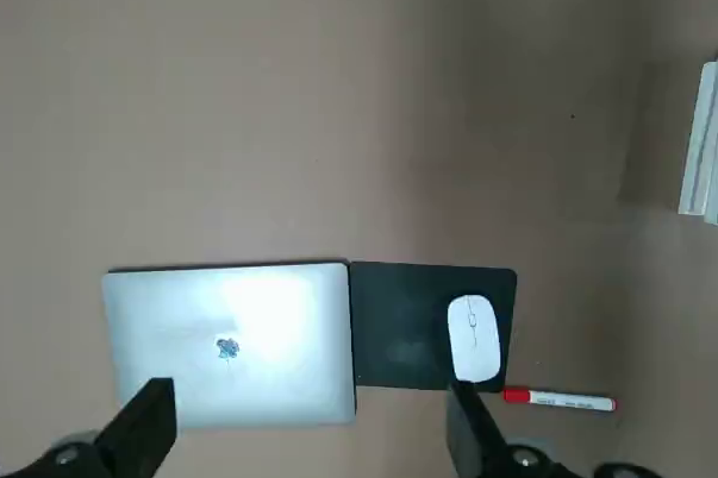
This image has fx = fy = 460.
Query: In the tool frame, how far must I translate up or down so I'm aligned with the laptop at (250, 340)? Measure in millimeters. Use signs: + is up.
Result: -133
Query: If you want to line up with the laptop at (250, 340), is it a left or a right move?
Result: left
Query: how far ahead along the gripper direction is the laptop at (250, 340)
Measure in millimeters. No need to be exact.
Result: 403
